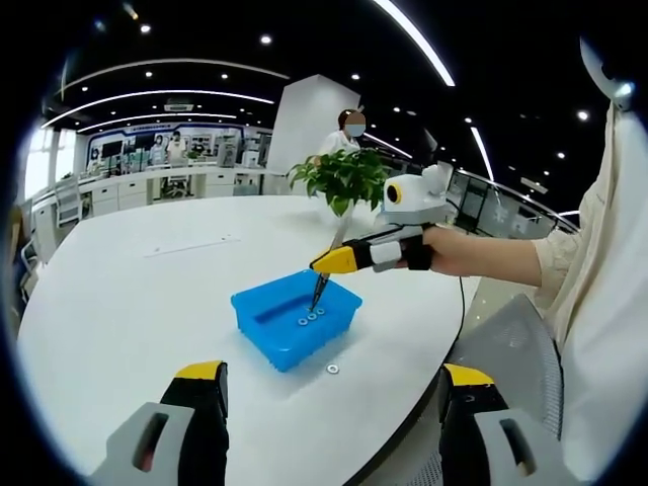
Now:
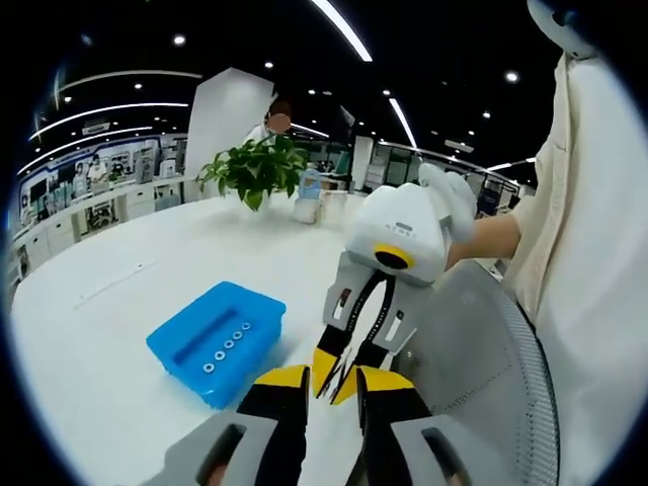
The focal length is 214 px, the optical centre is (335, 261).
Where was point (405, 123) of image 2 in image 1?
[484, 154]
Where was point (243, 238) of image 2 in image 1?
[324, 238]
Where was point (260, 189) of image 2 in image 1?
[347, 198]
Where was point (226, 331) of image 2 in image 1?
[302, 311]
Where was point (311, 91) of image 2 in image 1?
[396, 109]
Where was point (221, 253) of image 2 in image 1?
[303, 246]
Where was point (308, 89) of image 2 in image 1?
[393, 106]
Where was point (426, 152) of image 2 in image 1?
[503, 187]
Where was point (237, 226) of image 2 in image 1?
[319, 226]
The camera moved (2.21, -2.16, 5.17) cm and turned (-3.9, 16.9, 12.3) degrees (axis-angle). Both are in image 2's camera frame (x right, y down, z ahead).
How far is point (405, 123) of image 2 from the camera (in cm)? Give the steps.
Same point in image 1: (484, 154)
Lens distortion: too large to triangulate
Depth by eye ≈ 375.0 cm
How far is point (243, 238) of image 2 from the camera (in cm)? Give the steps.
Same point in image 1: (324, 238)
Lens distortion: too large to triangulate
Depth by eye ≈ 60.0 cm
